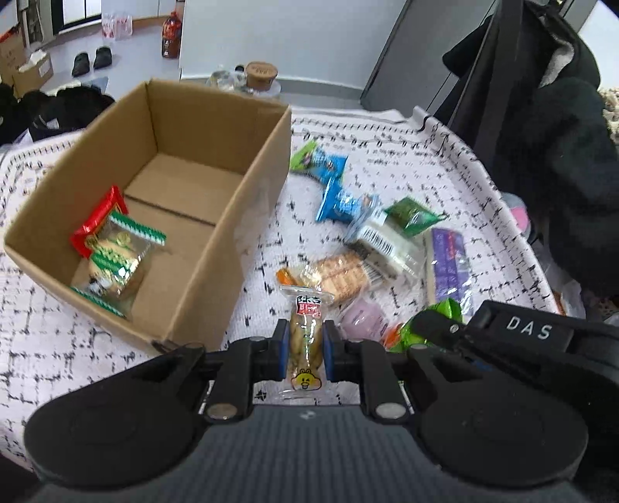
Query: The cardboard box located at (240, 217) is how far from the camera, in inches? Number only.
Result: 6.5
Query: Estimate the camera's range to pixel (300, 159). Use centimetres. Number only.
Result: 29.7
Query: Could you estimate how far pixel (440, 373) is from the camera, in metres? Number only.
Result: 0.073
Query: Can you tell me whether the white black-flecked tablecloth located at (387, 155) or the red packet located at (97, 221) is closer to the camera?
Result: red packet
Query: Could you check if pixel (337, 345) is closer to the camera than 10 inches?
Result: yes
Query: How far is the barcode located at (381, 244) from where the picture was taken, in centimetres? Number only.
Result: 23.5
